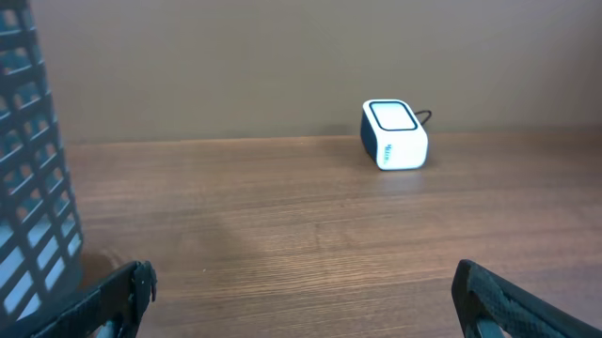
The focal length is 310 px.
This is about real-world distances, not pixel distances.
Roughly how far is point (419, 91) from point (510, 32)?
0.680 ft

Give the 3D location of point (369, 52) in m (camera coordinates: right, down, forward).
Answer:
(0.132, -0.229, 0.592)

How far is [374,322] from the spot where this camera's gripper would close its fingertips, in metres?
0.220

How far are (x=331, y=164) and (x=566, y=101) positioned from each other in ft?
1.996

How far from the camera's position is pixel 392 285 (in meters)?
0.312

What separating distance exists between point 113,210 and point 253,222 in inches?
7.60

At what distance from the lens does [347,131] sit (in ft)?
2.185

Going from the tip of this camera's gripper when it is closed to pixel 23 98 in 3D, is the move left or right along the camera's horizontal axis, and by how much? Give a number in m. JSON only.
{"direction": "left", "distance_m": 0.190}

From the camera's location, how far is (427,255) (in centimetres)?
35.0

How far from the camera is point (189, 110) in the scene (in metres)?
0.596

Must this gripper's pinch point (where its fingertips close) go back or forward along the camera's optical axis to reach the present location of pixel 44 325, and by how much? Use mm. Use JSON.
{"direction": "back", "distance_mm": 35}

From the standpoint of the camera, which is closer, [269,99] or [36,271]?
[36,271]

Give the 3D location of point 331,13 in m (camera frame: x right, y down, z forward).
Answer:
(0.054, -0.283, 0.549)

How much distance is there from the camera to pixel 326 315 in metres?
0.280

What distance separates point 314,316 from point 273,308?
0.039 meters

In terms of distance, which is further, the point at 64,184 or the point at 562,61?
the point at 562,61

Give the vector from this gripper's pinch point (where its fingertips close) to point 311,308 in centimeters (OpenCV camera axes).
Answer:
(1.1, 9.7, 19.1)

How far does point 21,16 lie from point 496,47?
736mm

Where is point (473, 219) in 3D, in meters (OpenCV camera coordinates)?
(0.233, 0.067, 0.410)

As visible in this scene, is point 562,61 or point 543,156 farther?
point 562,61

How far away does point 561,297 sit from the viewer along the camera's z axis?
0.304m

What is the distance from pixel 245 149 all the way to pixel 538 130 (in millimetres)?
694

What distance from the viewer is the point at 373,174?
0.510 meters

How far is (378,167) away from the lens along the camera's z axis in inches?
20.84

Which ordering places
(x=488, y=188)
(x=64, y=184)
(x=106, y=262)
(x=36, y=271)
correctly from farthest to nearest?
(x=488, y=188) > (x=106, y=262) > (x=64, y=184) > (x=36, y=271)

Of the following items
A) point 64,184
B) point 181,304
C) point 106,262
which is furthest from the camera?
point 106,262

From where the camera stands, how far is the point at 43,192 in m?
0.230
